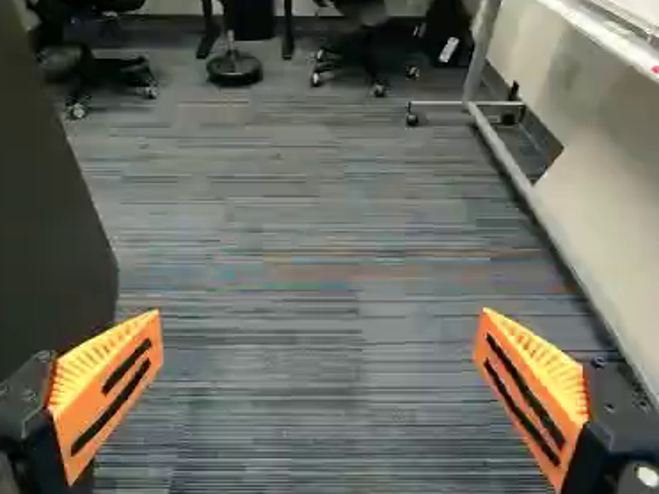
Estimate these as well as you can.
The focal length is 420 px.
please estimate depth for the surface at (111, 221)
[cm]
About 145.8 cm
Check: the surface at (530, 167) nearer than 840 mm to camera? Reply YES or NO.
NO
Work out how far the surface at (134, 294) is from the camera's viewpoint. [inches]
About 48.9 in
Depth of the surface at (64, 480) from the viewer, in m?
About 0.122 m
